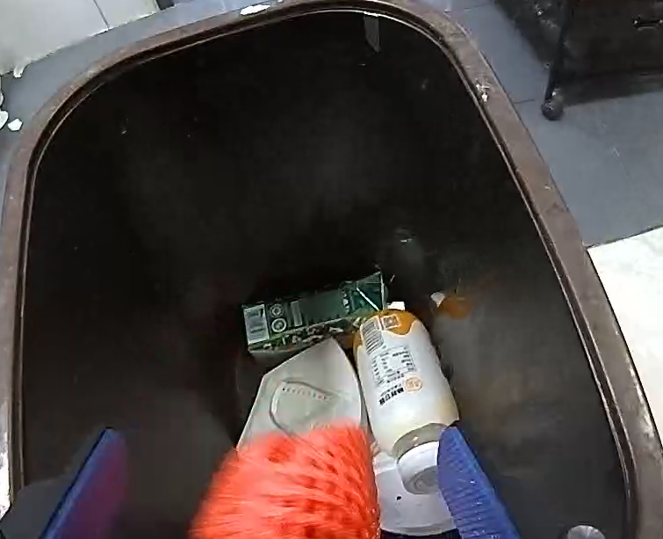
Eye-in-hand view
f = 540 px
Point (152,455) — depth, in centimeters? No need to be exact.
27 centimeters
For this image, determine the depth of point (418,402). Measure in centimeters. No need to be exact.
35 centimeters
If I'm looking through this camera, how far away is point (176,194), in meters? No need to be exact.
0.31 meters
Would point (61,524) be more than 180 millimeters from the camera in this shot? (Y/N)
N
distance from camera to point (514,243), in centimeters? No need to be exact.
20 centimeters
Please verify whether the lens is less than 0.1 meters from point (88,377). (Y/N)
N
